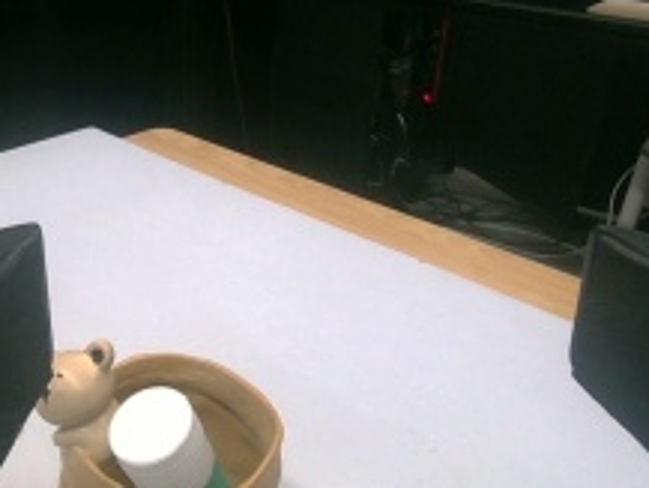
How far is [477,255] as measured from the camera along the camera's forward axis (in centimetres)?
55.3

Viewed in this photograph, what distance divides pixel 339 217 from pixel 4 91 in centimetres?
96.2

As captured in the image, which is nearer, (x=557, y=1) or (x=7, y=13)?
(x=7, y=13)

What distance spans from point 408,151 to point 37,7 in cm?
124.7

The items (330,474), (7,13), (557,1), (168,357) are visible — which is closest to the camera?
(168,357)

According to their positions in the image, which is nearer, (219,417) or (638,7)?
(219,417)

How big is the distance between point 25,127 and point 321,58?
70.1cm

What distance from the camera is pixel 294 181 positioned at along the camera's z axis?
650 mm

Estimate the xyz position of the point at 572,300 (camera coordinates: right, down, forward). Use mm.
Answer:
(179, 41, 504)

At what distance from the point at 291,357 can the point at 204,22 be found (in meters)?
1.298

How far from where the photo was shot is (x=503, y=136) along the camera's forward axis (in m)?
2.002

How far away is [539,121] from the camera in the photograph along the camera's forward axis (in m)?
1.870

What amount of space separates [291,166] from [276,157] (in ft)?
0.183

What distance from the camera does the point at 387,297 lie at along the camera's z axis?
1.477 feet

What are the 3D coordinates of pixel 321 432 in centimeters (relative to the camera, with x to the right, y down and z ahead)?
(-0.3, 9.5, 33.6)

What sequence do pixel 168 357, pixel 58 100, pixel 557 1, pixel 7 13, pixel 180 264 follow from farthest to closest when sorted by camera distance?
pixel 557 1
pixel 58 100
pixel 7 13
pixel 180 264
pixel 168 357

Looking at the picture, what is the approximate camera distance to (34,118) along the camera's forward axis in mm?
1309

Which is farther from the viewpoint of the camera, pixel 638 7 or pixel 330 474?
pixel 638 7

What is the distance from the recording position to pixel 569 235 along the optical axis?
1879 millimetres

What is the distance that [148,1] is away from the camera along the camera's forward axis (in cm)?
146.7

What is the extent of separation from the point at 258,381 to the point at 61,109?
1.193 metres

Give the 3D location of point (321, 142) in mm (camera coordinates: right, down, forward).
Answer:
(-12, -260, 1659)

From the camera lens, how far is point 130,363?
0.247 meters
